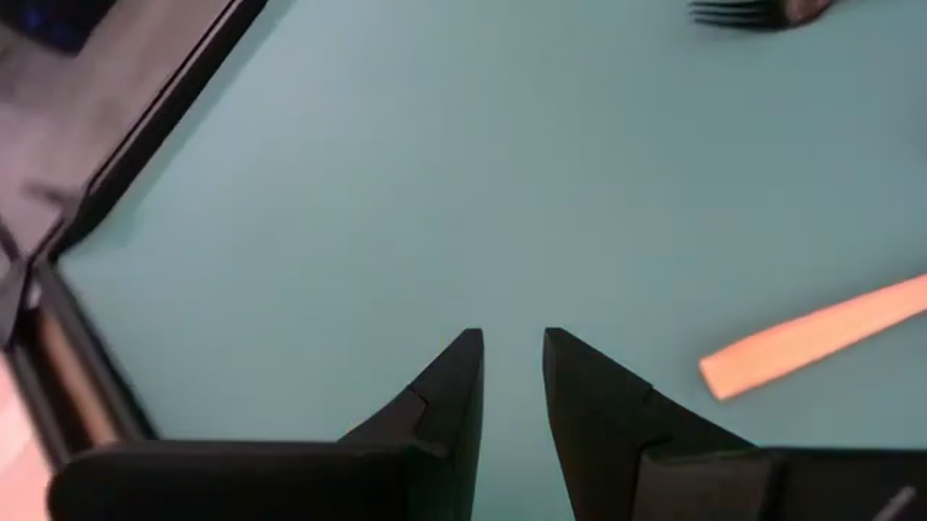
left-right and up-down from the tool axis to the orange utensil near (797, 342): 0.14 m to the right / 0.05 m down.
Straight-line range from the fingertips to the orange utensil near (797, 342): 0.17 m.
